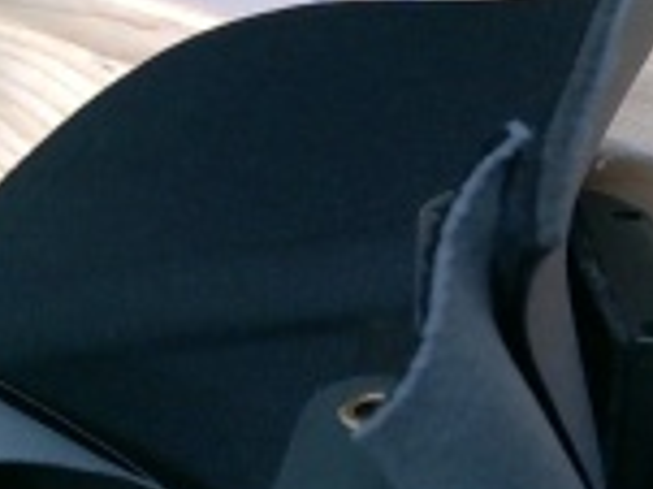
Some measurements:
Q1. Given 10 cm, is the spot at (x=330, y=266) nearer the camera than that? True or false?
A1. false

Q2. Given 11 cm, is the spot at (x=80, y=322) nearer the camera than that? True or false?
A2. false

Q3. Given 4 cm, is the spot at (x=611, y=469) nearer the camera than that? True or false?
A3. false

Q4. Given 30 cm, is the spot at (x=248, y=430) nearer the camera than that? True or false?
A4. true

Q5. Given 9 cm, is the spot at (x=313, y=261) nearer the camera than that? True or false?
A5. false

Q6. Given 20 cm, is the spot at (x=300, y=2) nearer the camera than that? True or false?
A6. false

